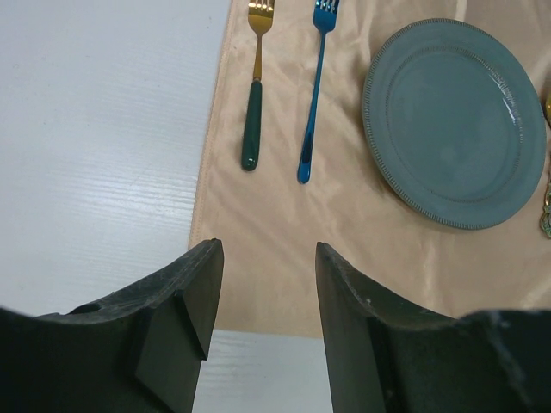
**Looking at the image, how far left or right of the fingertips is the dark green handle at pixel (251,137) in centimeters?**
2.1 left

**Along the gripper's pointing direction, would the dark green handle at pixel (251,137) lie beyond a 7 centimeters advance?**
yes

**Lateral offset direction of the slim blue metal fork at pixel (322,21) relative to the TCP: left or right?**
right

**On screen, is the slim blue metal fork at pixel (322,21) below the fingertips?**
no

